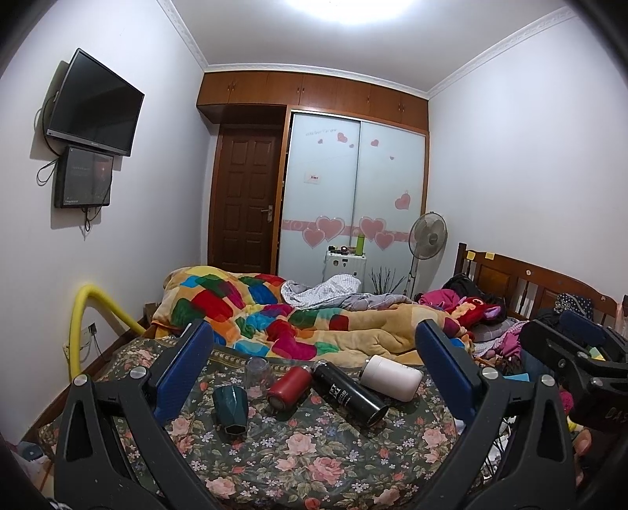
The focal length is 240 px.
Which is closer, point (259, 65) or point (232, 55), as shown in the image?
point (232, 55)

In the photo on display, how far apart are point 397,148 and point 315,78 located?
114.8cm

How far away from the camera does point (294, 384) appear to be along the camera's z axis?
1.484 feet

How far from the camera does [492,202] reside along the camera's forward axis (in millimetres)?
1349

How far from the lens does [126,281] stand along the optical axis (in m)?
1.302

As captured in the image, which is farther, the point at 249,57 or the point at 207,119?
the point at 207,119

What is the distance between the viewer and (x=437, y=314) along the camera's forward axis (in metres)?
0.891

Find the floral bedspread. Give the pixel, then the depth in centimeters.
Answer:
[314, 451], 32.7 centimeters

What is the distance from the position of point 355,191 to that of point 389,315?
1651 mm

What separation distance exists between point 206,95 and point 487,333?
310.2 cm

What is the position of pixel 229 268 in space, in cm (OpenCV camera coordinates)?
(-108.7, 19.8, 294.6)

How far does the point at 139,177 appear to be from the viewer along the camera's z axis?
1.340 m

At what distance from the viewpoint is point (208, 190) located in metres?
2.756

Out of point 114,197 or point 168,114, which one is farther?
point 168,114

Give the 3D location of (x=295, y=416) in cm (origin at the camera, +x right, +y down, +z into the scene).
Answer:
(-3.9, 33.6, 41.4)

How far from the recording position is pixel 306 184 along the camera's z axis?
229.1 centimetres

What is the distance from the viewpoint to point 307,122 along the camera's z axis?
2.178 meters

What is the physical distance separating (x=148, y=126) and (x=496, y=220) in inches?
101.64
